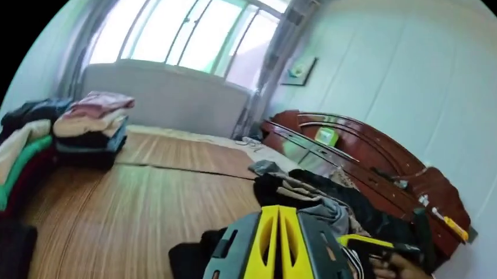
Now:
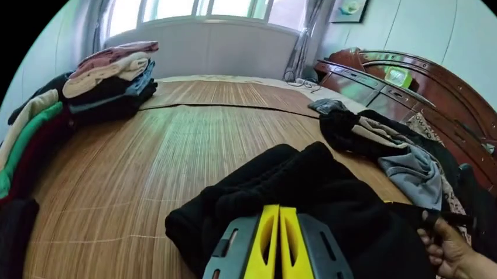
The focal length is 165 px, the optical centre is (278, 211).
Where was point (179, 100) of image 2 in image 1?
[146, 160]
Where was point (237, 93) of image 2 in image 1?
[192, 155]
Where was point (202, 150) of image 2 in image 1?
[169, 210]
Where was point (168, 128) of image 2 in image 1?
[142, 188]
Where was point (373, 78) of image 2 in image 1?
[305, 138]
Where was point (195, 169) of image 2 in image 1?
[166, 226]
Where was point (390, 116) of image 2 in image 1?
[316, 171]
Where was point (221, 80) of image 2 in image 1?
[179, 137]
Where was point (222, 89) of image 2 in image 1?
[180, 150]
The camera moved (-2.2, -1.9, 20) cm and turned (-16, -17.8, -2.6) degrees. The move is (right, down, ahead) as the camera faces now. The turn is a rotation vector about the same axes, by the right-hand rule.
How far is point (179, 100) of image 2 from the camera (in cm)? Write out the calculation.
Match in image 1: (146, 160)
Lens distortion: too large to triangulate
Depth ≈ 53.4 cm
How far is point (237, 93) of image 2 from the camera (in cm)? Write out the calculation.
Match in image 1: (192, 155)
Lens distortion: too large to triangulate
Depth ≈ 72.0 cm
